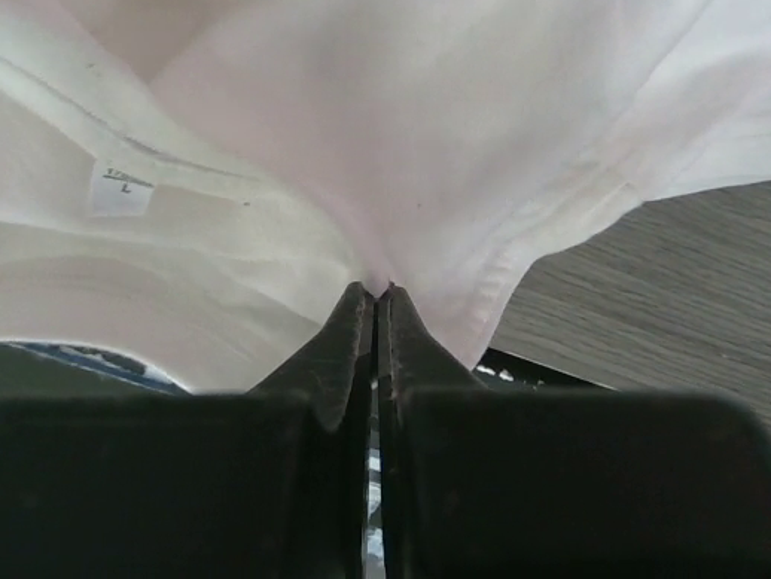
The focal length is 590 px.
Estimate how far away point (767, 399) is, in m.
0.222
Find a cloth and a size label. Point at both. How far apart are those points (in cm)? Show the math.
Cloth: pixel (414, 76), depth: about 15.5 cm
Size label: pixel (116, 195), depth: about 15.4 cm
Difference in the image plane: about 8.5 cm
Depth difference = 15.5 - 15.4 = 0.1 cm
Total distance = sqrt(difference in the image plane^2 + depth difference^2) = sqrt(8.5^2 + 0.1^2) = 8.5 cm
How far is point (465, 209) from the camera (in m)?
0.167
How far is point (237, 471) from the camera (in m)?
0.032
